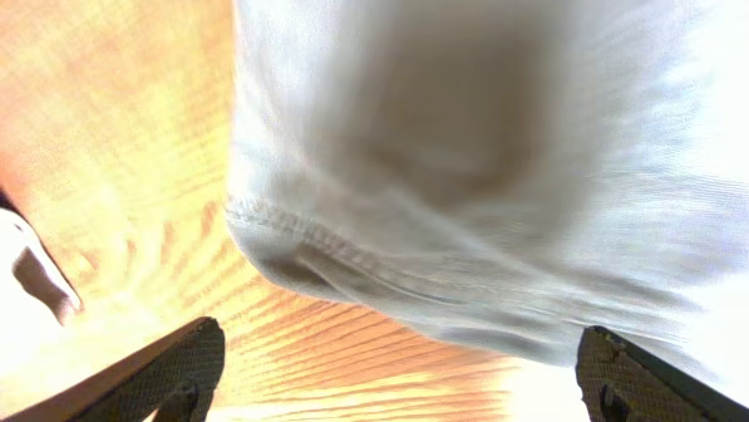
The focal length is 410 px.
need to line the fingers up with the fabric at pixel (517, 153), which way, left or right?
right
Along the gripper's pointing direction, would the fabric at pixel (517, 153) lie beyond a 20 cm advance?
No.
In the wrist image, what vertical offset does the fabric at pixel (517, 153) have from the end effector's pointing axis (centimeters)?
up 1.9
